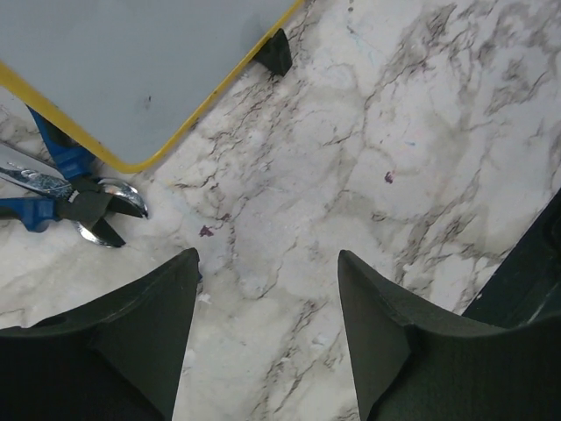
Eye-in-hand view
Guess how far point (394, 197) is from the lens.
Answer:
11.1 in
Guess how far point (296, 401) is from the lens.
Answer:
10.2 in
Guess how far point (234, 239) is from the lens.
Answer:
9.6 in
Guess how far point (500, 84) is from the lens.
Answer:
12.5 in
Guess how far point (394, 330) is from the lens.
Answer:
3.0 in
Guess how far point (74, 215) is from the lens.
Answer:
7.6 in
